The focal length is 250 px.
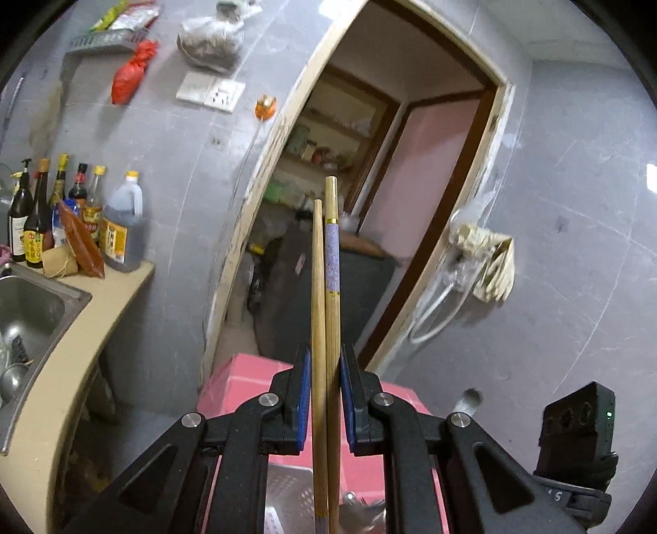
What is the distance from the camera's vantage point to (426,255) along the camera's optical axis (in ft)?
3.147

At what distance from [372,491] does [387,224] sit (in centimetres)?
150.9

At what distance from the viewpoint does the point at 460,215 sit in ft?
2.654

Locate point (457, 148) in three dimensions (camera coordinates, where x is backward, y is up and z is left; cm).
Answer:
(-108.5, 74.5, -72.3)

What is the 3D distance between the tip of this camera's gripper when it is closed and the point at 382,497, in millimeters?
358

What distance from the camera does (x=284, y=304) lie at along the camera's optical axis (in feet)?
4.289

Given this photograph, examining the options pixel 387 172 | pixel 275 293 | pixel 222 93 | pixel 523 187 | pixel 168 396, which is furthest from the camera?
pixel 387 172

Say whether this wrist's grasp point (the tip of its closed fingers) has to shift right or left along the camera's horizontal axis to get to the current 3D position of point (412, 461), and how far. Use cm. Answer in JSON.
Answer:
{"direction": "right", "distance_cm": 2.4}

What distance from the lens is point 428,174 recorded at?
4.211 ft

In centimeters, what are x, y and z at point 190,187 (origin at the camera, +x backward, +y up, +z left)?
(-55.6, 25.6, 34.7)

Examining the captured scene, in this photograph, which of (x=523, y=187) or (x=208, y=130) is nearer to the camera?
(x=208, y=130)

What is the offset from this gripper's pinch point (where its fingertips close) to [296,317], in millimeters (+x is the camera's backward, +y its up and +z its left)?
(-1136, -122, 141)

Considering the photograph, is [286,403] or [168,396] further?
[168,396]

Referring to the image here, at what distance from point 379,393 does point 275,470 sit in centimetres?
16.2

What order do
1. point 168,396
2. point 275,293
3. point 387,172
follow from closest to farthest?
point 168,396 → point 275,293 → point 387,172

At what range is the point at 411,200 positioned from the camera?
1391mm

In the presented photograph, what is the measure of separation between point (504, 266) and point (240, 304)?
5.196 ft

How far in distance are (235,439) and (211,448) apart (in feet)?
0.047

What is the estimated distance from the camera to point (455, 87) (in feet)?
3.575

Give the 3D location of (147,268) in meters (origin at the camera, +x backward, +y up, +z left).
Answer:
(-0.575, 0.050, 0.489)

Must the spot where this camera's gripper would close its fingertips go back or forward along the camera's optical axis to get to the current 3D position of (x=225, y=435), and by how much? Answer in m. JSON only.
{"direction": "back", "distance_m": 0.064}

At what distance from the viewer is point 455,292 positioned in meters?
0.849

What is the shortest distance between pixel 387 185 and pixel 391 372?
1267 mm

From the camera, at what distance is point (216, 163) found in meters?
0.550

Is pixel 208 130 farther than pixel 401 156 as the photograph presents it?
No

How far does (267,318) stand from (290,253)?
0.431 m

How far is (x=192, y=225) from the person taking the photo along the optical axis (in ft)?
1.980
